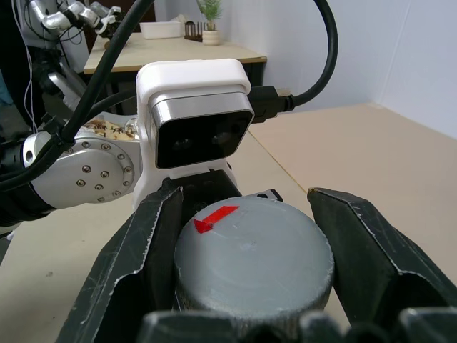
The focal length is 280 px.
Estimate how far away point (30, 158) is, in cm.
18.4
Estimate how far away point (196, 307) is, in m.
0.069
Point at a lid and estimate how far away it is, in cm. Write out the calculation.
Position in the image: (253, 261)
Endpoints: (174, 256), (333, 270)
Size in pixels = √((333 - 174)² + (270 - 256)²) = 160 px
True size ≈ 4.4 cm
Distance = focal length · true size / size in pixels = 280 · 4.4 / 160 = 7.7 cm
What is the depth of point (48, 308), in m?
0.271
